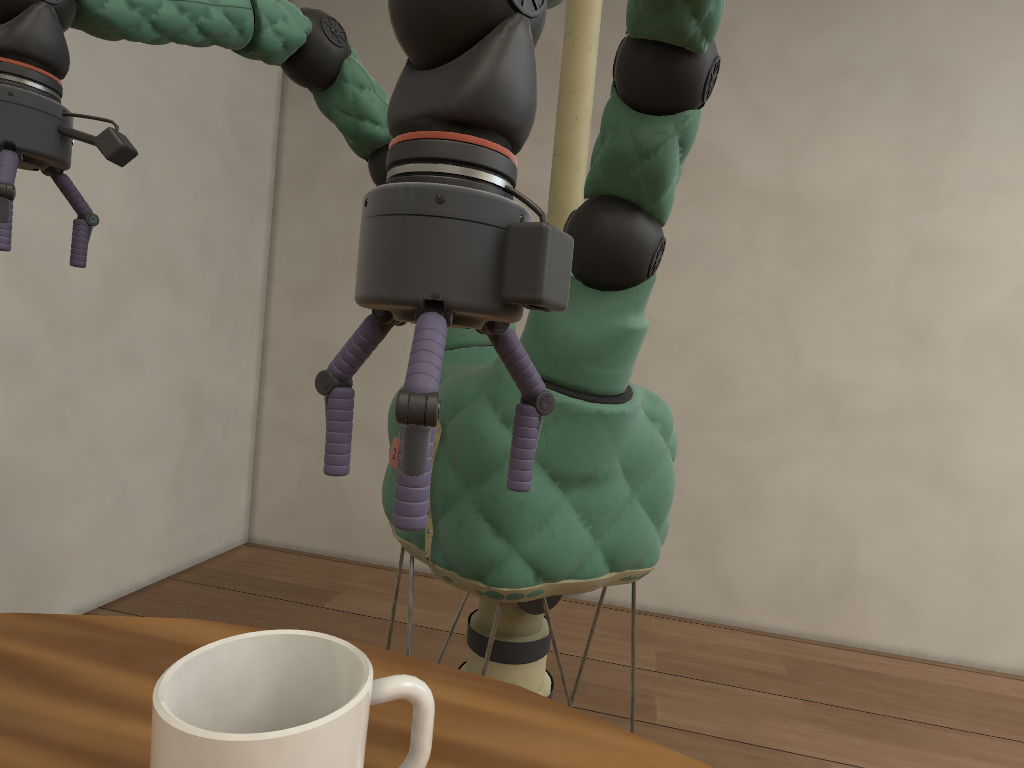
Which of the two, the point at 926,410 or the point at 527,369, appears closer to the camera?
the point at 527,369

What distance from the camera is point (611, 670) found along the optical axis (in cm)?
205.7

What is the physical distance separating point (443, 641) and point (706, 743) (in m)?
0.91

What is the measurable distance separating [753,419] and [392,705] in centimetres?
233.3

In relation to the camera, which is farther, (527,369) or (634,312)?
(634,312)

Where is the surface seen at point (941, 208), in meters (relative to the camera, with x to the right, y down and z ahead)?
(1.641, -0.670, 2.325)

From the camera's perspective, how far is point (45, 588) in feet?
6.44

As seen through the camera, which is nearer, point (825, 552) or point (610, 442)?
point (610, 442)

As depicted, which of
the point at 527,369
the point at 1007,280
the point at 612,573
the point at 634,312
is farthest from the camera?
the point at 1007,280

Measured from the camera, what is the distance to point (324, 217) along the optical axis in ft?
9.39

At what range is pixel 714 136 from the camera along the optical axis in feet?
8.17

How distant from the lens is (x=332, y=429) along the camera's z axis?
1.069 ft

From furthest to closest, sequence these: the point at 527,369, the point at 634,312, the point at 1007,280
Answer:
the point at 1007,280, the point at 634,312, the point at 527,369

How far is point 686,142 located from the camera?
636 mm

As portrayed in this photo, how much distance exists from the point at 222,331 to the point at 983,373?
3.08 metres

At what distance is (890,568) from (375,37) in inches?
124.29

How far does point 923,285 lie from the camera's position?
2344mm

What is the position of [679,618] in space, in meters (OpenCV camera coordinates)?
(0.701, 0.981, 2.546)

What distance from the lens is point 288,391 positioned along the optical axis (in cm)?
292.3

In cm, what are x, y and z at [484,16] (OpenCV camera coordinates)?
(-1.2, -16.2, 26.8)

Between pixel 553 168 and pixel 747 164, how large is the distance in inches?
75.11

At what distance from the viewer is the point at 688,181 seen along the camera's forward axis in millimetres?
2516

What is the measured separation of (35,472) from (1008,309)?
3414 millimetres
